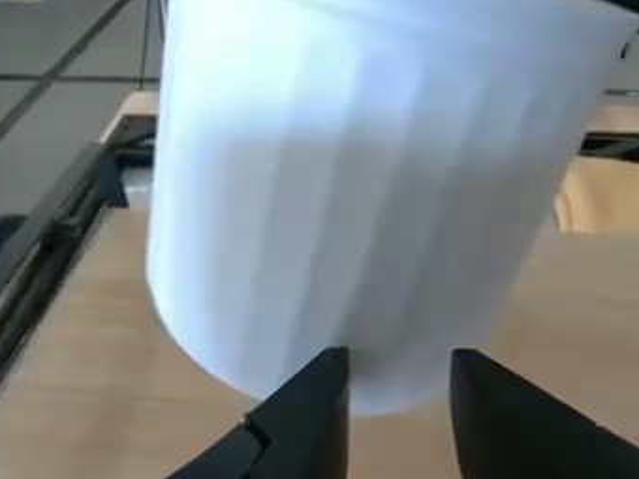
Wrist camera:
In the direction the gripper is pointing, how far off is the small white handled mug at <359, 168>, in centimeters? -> 0.6 centimeters
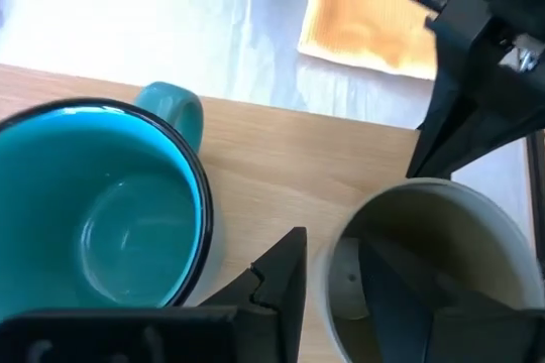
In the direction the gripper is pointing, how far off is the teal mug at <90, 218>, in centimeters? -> 8.6 centimeters
